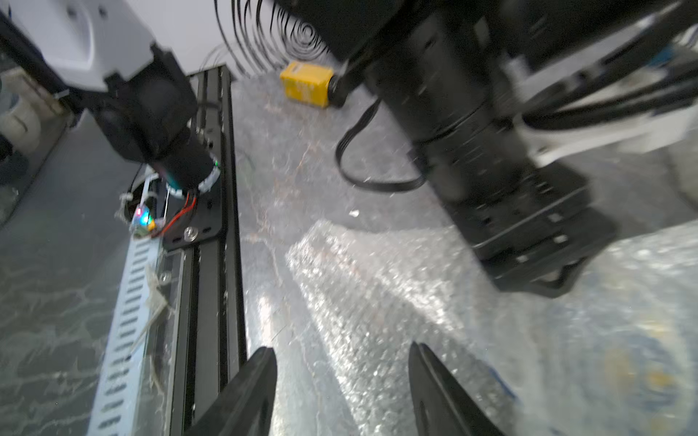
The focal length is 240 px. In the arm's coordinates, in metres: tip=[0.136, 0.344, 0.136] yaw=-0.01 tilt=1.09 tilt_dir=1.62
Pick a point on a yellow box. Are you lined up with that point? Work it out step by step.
Yellow box: at (307, 84)
Going straight down, the gripper lands at: (360, 382)
Error right in the picture ≈ -0.067 m
Error up in the picture ≈ 0.356 m
Picture right, in the arm's axes = (cos(yaw), sin(yaw)) = (cos(-0.01), sin(-0.01)) = (1.000, -0.010)
Picture up, in the arm's axes = (-sin(yaw), cos(yaw)) = (0.010, 1.000)
Move = error right · picture right + error up · picture up = -0.067 · (1.000, -0.010) + 0.356 · (0.010, 1.000) = (-0.063, 0.357) m
Goal = tip + move = (0.136, 0.344) + (-0.063, 0.357) = (0.073, 0.701) m
Length of the move = √((-0.063)² + 0.357²) = 0.363 m
Lined up (within 0.02 m)? 0.363 ≥ 0.02, so no
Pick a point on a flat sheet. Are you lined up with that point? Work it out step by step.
Flat sheet: at (377, 286)
Going straight down, the gripper lands at: (360, 382)
Error right in the picture ≈ 0.019 m
Error up in the picture ≈ 0.073 m
Picture right, in the arm's axes = (cos(yaw), sin(yaw)) = (cos(-0.01), sin(-0.01)) = (1.000, -0.010)
Picture up, in the arm's axes = (-sin(yaw), cos(yaw)) = (0.010, 1.000)
Move = error right · picture right + error up · picture up = 0.019 · (1.000, -0.010) + 0.073 · (0.010, 1.000) = (0.020, 0.073) m
Goal = tip + move = (0.136, 0.344) + (0.020, 0.073) = (0.156, 0.417) m
Length of the move = √(0.020² + 0.073²) = 0.076 m
Lined up (within 0.02 m)? 0.076 ≥ 0.02, so no
